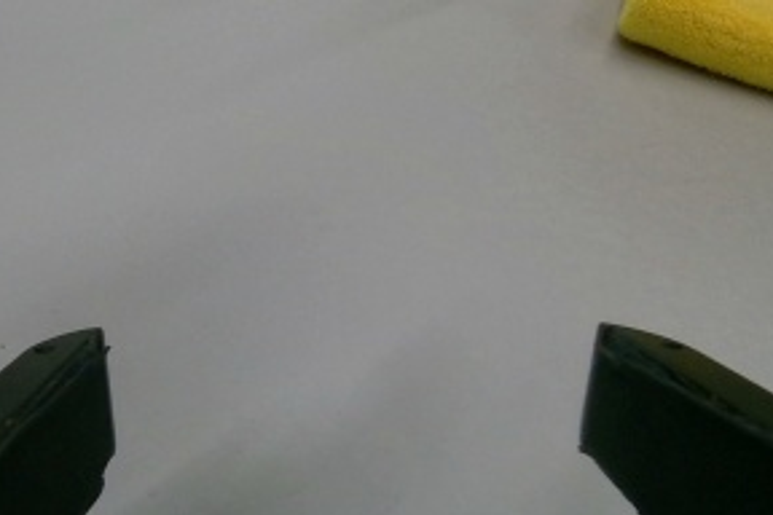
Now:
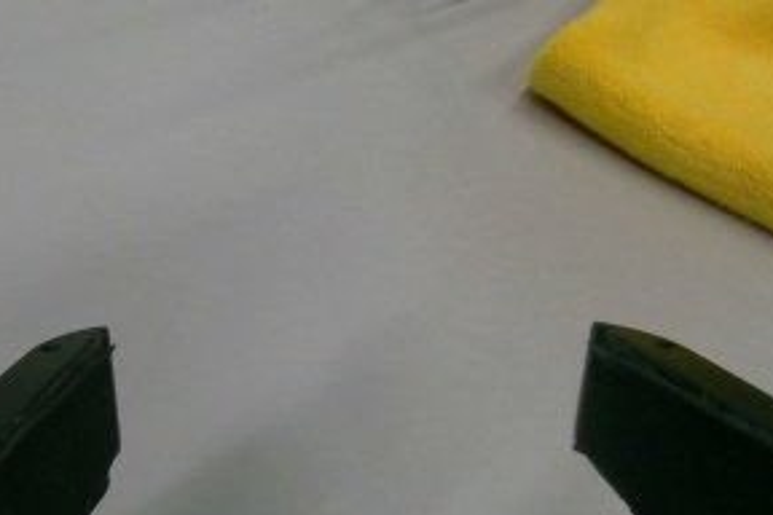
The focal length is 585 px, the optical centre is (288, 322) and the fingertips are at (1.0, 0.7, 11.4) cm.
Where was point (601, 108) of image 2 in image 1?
[713, 45]
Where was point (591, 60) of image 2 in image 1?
[693, 2]
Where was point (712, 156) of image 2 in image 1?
out of view
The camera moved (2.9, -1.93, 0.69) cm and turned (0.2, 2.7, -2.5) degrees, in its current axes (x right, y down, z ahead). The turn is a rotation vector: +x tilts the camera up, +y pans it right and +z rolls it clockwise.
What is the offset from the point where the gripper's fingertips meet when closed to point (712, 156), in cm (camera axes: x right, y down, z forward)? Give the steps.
In image 1: out of view, so can't triangulate
Depth by eye ≈ 22.0 cm
Right of the camera ≈ 16.2 cm
Down from the camera ≈ -6.3 cm
Offset = (right, down, depth) - fingertips = (16.2, -6.3, 22.0) - (1.0, 0.7, 11.4) = (15.2, -7.0, 10.6) cm
Is that point where the fingertips would close? no
